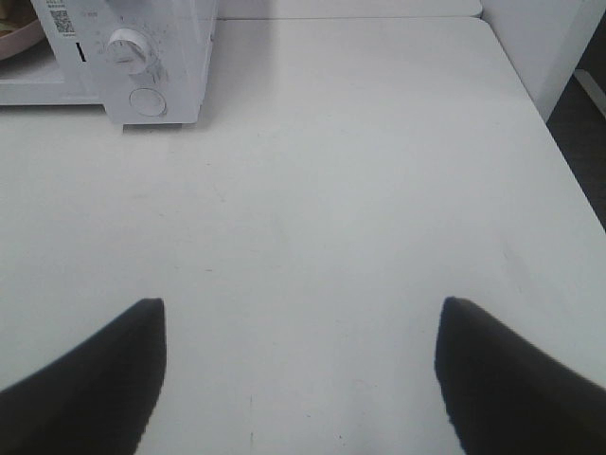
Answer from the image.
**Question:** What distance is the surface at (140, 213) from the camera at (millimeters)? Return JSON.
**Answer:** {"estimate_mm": 453}

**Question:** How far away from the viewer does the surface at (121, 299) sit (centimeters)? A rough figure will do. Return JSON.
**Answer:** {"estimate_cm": 40}

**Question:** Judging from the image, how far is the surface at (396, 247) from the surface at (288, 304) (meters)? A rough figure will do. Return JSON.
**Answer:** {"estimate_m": 0.11}

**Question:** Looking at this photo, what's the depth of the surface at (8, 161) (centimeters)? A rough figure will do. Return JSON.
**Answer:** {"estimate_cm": 50}

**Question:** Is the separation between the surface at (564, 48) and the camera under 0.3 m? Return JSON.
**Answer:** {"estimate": false}

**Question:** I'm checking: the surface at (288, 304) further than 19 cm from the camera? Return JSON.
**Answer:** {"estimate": true}

